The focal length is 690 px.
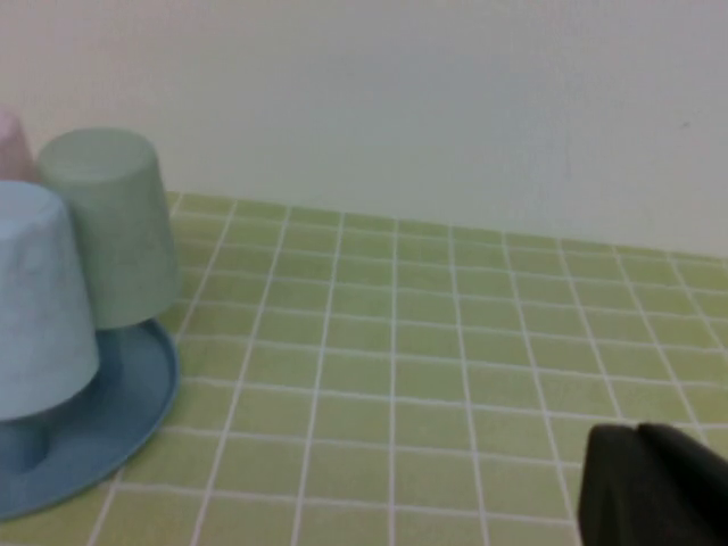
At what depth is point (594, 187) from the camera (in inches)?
24.27

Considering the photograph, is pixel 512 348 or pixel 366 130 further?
pixel 366 130

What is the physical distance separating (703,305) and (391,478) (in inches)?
13.45

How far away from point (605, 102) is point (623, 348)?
203 millimetres

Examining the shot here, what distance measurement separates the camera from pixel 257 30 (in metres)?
0.550

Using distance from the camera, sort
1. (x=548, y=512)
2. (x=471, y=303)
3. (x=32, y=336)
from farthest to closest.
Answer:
(x=471, y=303), (x=548, y=512), (x=32, y=336)

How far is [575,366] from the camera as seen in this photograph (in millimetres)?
497

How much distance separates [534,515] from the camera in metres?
0.383

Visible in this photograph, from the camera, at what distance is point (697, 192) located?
613mm

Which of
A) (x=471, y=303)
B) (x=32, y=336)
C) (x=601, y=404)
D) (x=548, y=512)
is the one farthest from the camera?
(x=471, y=303)

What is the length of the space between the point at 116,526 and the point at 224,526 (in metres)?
0.053

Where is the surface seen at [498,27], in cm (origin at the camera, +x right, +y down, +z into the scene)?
(11.1, -19.7, 53.6)

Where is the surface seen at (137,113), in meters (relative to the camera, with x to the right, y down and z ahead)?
(-0.189, -0.147, 0.602)

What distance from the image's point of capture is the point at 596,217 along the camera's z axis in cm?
63.5

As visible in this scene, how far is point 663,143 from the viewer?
1.924 feet

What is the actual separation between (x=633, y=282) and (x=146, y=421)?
420 mm

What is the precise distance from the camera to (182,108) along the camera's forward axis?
1.954 feet

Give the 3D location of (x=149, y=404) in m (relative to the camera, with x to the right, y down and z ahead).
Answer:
(-0.123, 0.073, 0.414)

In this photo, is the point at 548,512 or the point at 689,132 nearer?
the point at 548,512

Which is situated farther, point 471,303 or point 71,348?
point 471,303

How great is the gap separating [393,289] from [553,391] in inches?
5.88

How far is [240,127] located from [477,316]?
263 mm

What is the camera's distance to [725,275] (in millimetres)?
622
